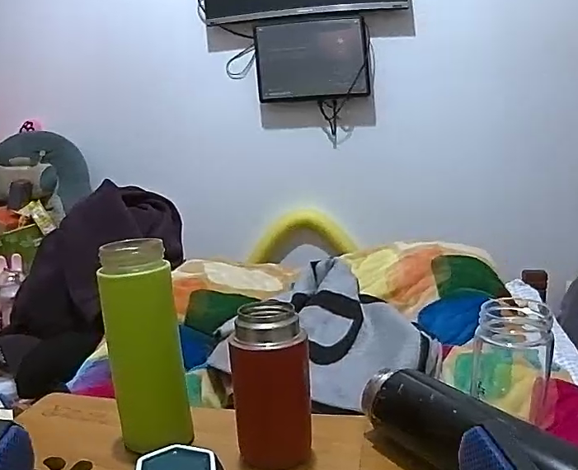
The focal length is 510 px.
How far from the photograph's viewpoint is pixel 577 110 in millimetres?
1664

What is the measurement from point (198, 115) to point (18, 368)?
1242 mm

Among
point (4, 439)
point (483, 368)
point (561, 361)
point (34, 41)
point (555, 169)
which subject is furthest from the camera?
point (34, 41)

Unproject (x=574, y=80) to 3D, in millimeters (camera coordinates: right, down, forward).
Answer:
(1076, -599, 1643)

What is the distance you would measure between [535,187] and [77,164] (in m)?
1.79

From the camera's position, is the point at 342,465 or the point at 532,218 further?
the point at 532,218

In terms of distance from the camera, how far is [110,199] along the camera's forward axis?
3.770ft

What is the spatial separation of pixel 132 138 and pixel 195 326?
1272 millimetres

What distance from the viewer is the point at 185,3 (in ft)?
6.00

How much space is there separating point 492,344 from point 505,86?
1.61 metres

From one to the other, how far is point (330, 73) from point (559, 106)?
86.8cm

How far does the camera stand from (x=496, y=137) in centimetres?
174.7

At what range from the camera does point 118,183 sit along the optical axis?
2036mm

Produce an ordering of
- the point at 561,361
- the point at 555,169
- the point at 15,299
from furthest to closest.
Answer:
the point at 555,169, the point at 15,299, the point at 561,361

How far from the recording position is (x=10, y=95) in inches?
79.68

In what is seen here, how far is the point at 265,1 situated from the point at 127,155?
32.79 inches

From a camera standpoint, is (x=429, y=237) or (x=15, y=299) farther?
(x=429, y=237)

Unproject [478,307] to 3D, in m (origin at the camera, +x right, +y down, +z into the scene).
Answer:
(0.348, 0.126, 0.880)

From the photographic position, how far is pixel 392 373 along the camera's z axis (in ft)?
1.34

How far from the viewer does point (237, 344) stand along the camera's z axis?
1.208 feet

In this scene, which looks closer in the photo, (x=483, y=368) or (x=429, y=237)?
(x=483, y=368)

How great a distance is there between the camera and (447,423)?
1.107ft

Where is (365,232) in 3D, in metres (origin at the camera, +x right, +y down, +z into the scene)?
(0.290, -0.010, 1.920)
